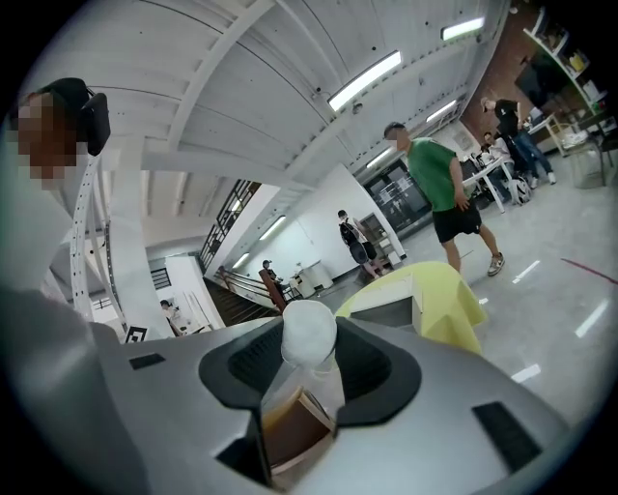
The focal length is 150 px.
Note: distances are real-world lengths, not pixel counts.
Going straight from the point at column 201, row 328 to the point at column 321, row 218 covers 3.64m.
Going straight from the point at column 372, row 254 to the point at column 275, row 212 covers 2.98m.
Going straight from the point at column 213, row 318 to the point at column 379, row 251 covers 3.73m.
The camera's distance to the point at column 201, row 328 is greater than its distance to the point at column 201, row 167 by 0.32m.
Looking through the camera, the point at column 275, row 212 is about 4.28m away.
